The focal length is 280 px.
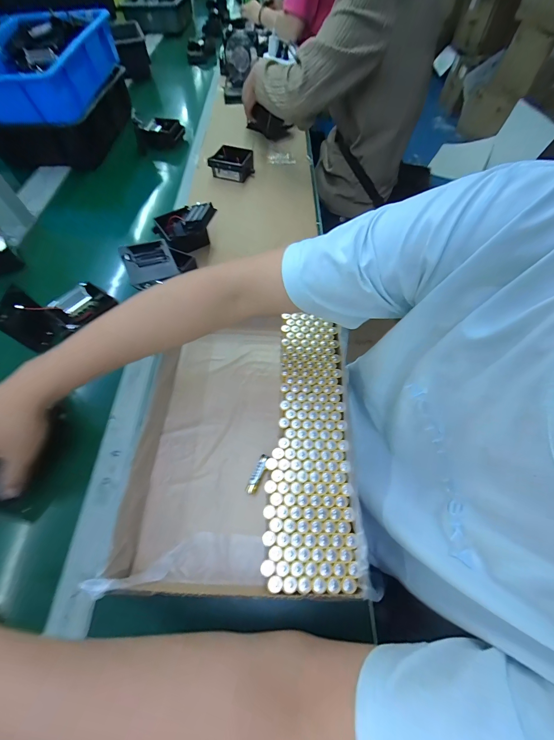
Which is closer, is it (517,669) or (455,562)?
(517,669)

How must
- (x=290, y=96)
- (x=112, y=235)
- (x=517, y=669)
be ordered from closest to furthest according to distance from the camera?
(x=517, y=669) < (x=290, y=96) < (x=112, y=235)

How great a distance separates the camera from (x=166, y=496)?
0.341 meters

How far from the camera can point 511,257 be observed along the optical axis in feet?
0.594

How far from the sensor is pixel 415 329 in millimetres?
258

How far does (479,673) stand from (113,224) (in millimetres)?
1320

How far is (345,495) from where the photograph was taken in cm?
30.5

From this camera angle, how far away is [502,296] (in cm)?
19.1

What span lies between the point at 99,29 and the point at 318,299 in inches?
42.76

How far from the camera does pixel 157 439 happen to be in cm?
36.3

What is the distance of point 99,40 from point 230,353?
983mm

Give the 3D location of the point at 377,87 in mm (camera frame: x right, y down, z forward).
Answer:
(276, -772, 755)

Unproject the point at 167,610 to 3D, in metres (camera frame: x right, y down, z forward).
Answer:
(-0.111, 0.243, 0.279)

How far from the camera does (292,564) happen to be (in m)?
0.273

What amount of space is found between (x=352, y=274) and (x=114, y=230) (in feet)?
3.644

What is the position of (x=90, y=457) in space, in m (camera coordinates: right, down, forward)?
(-0.297, 0.139, 0.440)

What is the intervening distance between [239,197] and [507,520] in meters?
0.757

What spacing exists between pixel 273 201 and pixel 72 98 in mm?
540

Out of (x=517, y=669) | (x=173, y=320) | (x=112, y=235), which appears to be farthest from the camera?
(x=112, y=235)

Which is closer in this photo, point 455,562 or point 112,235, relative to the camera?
point 455,562

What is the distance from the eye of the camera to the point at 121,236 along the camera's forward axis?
1054mm

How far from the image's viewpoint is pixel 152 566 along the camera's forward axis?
0.303m

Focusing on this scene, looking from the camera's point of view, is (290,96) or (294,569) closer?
(294,569)
